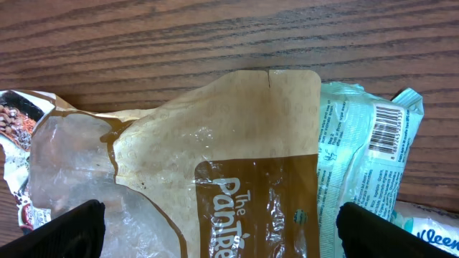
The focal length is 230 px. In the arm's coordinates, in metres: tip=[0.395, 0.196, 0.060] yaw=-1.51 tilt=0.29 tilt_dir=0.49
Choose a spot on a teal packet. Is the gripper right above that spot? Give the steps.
Teal packet: pixel (368, 124)
Where the gripper would land: (232, 193)
Offset right in the picture ≈ 0.069 m
Offset up in the picture ≈ 0.032 m
Picture right, in the arm's axes = (cos(yaw), sin(yaw)) = (cos(-1.51), sin(-1.51)) = (0.061, -0.998)
Picture up, in the arm's axes = (-sin(yaw), cos(yaw)) = (0.998, 0.061)
Move = offset right × picture right + offset up × picture up = 0.069 × (0.061, -0.998) + 0.032 × (0.998, 0.061) = (0.036, -0.067) m
Goal = tip + move = (0.395, 0.196) + (0.036, -0.067) = (0.431, 0.129) m
Length of the move = √(0.036² + (-0.067)²) = 0.076 m
Lined up (within 0.02 m)? 0.076 ≥ 0.02, so no
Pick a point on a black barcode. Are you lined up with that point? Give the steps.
Black barcode: pixel (388, 124)
Where the gripper would land: (232, 193)
Offset right in the picture ≈ 0.079 m
Offset up in the picture ≈ 0.032 m
Picture right, in the arm's axes = (cos(yaw), sin(yaw)) = (cos(-1.51), sin(-1.51)) = (0.061, -0.998)
Picture up, in the arm's axes = (-sin(yaw), cos(yaw)) = (0.998, 0.061)
Move = offset right × picture right + offset up × picture up = 0.079 × (0.061, -0.998) + 0.032 × (0.998, 0.061) = (0.037, -0.077) m
Goal = tip + move = (0.395, 0.196) + (0.037, -0.077) = (0.432, 0.119) m
Length of the move = √(0.037² + (-0.077)²) = 0.085 m
Lined up (within 0.02 m)? 0.085 ≥ 0.02, so no
